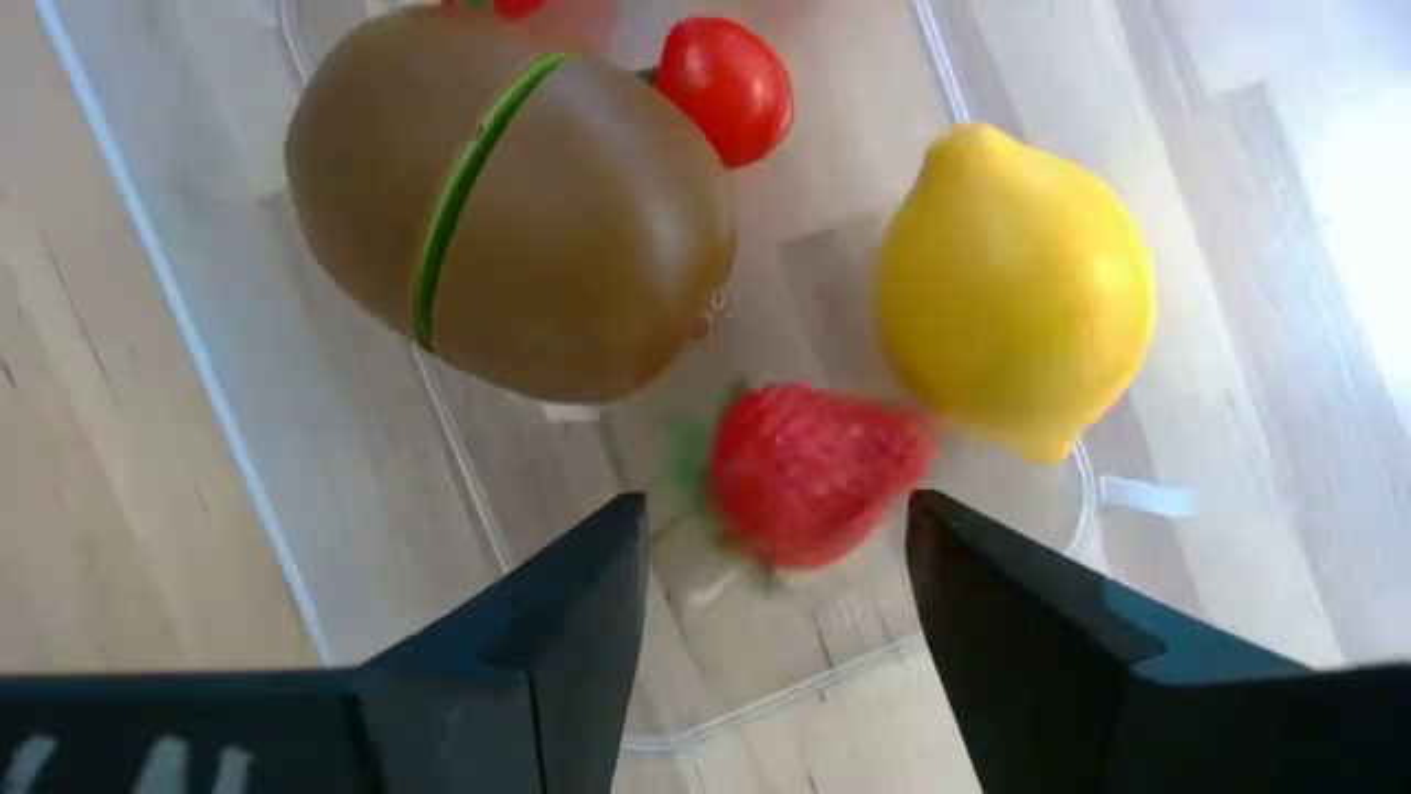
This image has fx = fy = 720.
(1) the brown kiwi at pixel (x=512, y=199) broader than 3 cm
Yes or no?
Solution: yes
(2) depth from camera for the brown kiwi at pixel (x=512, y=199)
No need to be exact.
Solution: Roughly 9 cm.
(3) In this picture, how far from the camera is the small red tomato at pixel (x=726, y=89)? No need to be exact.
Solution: 12 cm or so.
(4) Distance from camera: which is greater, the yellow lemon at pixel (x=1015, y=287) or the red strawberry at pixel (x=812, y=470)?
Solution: the red strawberry
